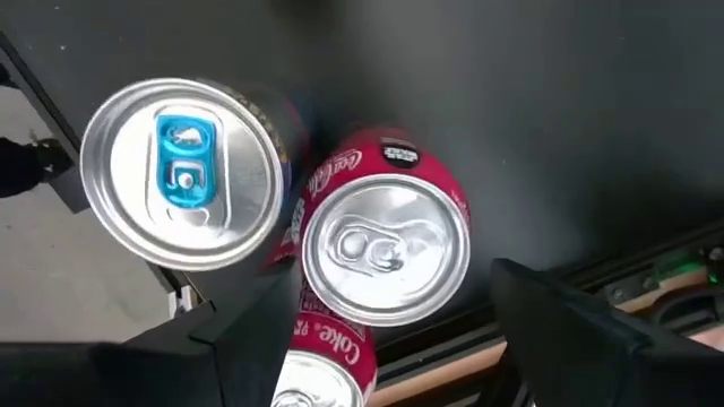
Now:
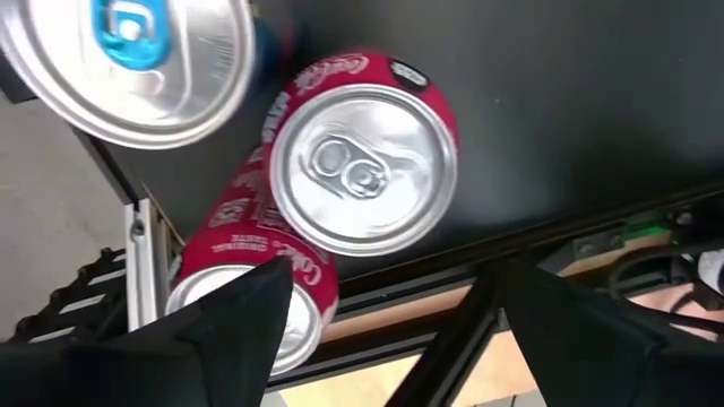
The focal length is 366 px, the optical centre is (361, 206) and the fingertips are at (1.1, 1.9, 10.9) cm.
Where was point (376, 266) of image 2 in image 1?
[410, 331]
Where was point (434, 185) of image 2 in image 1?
[452, 247]
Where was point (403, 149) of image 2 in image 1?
[414, 221]
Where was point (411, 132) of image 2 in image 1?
[417, 205]
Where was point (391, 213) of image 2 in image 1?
[420, 278]
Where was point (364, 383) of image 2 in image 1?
out of view
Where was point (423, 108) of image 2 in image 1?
[420, 182]
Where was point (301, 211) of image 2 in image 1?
[336, 294]
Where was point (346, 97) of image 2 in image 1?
[351, 191]
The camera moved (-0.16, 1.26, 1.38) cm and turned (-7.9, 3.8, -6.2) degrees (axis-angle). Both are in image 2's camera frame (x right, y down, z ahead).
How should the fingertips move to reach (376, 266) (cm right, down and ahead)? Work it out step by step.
In image 1: (410, 331)
Lens distortion: small, but the point shifts too little to triangulate reliably
Depth ≈ 27.8 cm
Right of the camera = (x − centre x) × depth ÷ focal length = (376 − 361) × 27.8 ÷ 366 = 1.1 cm
Down from the camera = (y − centre y) × depth ÷ focal length = (266 − 206) × 27.8 ÷ 366 = 4.6 cm
From the fingertips = (right, down, depth) − fingertips = (1.1, 4.6, 27.8) − (1.1, 1.9, 10.9) = (0.0, 2.7, 16.9) cm
Between the fingers? no
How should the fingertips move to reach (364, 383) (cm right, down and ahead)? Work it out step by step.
In image 1: out of view, so can't triangulate
Depth ≈ 32.5 cm
Right of the camera = (x − centre x) × depth ÷ focal length = (364 − 361) × 32.5 ÷ 366 = 0.3 cm
Down from the camera = (y − centre y) × depth ÷ focal length = (383 − 206) × 32.5 ÷ 366 = 15.7 cm
From the fingertips = (right, down, depth) − fingertips = (0.3, 15.7, 32.5) − (1.1, 1.9, 10.9) = (-0.8, 13.8, 21.6) cm
Between the fingers? no
